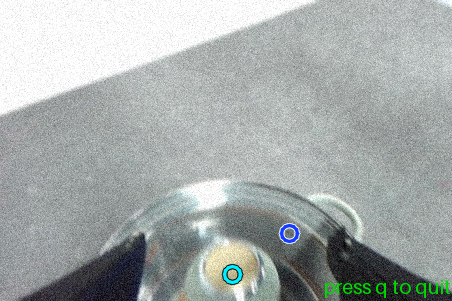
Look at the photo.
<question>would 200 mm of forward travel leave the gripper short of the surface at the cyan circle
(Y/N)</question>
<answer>N</answer>
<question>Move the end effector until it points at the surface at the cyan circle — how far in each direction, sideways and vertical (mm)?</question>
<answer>Left: 4 mm; down: 86 mm</answer>
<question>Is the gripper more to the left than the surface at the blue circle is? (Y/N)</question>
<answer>Y</answer>
